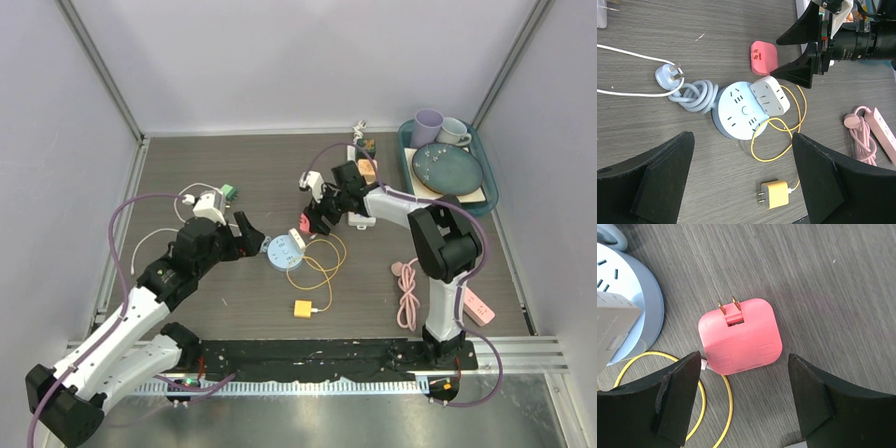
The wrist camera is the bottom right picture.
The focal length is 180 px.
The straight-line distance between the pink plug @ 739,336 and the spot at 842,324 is nine centimetres.
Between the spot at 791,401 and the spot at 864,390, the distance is ten centimetres.
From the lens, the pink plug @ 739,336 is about fifteen centimetres away.
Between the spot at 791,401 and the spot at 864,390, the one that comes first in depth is the spot at 864,390.
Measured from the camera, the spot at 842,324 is sixteen centimetres away.
